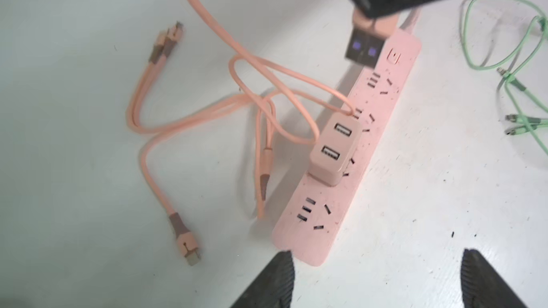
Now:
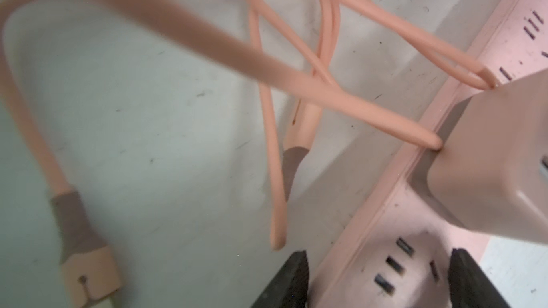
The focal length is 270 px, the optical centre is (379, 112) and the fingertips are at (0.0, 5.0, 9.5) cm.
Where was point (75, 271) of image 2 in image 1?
[181, 241]
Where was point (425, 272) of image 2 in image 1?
[322, 209]
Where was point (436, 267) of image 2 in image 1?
[328, 206]
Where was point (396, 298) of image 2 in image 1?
[308, 222]
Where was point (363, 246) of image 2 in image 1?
[290, 203]
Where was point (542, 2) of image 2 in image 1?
[378, 66]
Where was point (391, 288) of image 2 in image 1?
[305, 218]
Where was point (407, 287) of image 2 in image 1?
[313, 217]
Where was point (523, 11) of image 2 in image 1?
[366, 75]
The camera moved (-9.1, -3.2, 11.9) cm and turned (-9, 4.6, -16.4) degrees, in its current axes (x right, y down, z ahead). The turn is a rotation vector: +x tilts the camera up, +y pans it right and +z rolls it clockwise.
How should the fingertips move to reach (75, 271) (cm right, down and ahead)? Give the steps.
In image 1: (181, 241)
Lens distortion: small, but non-square pixels can throw off triangulation
Depth by eye ≈ 7.9 cm
Right of the camera ≈ -9.0 cm
Down from the camera ≈ 4.4 cm
Offset = (right, down, depth) - fingertips = (-9.0, 4.4, 7.9) - (0.0, 5.0, 9.5) = (-9.0, -0.6, -1.6) cm
If I closed now, would that point be between the fingertips? no
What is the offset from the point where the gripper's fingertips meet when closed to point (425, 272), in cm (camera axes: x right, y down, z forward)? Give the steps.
In image 1: (322, 209)
Lens distortion: small
With the camera's turn undone = (322, 209) rotated by (9, -4.6, 16.4) degrees = (283, 143)
Shift in x = 283 - 425 = -142 px
Pixels from centre = 283 - 379 = -96 px
Depth = (focal length * move right - pixels from centre * move ahead) / shift = (270 * (-9.1) - (-96) * 11.9) / (-142) = (-2457 - (-1142.4)) / (-142) = -1314.6 / (-142) = 9.3 cm
Right of the camera ≈ 1.6 cm
Down from the camera ≈ 5.2 cm
Offset = (right, down, depth) - fingertips = (1.6, 5.2, 9.3) - (0.0, 5.0, 9.5) = (1.6, 0.2, -0.2) cm
If I closed now, would that point be between the fingertips? yes
